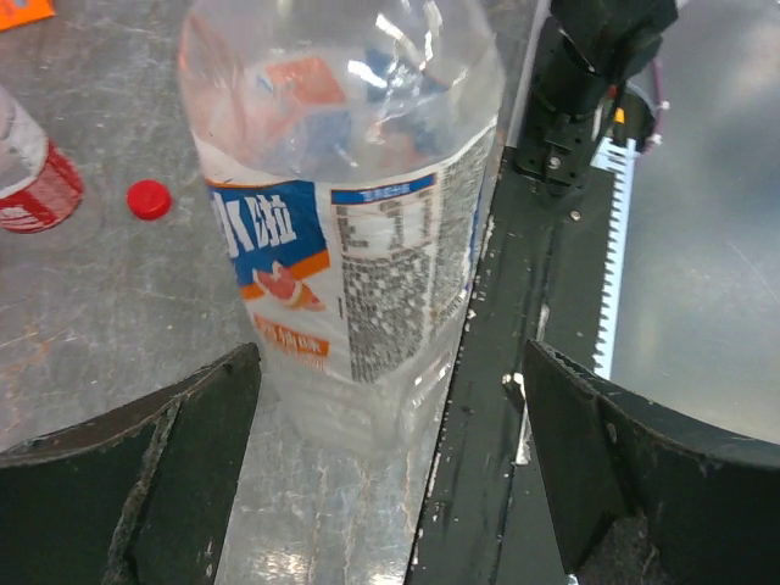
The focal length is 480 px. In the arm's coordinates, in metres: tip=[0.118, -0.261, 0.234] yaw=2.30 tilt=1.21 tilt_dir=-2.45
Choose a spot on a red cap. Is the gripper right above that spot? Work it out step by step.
Red cap: pixel (149, 199)
Spot straight below the gripper: (390, 356)
Error right in the picture ≈ -0.172 m
Error up in the picture ≈ 0.166 m
Picture right, in the arm's axes = (cos(yaw), sin(yaw)) = (cos(2.30), sin(2.30)) = (-0.666, 0.746)
Picture up, in the arm's axes = (-sin(yaw), cos(yaw)) = (-0.746, -0.666)
Move = error right × picture right + error up × picture up = -0.172 × (-0.666, 0.746) + 0.166 × (-0.746, -0.666) = (-0.009, -0.239) m
Target = tip + move = (0.118, -0.261) + (-0.009, -0.239) = (0.109, -0.500) m
Distance to move = √((-0.009)² + (-0.239)²) = 0.239 m
Lined up (within 0.02 m)? 0.239 ≥ 0.02, so no
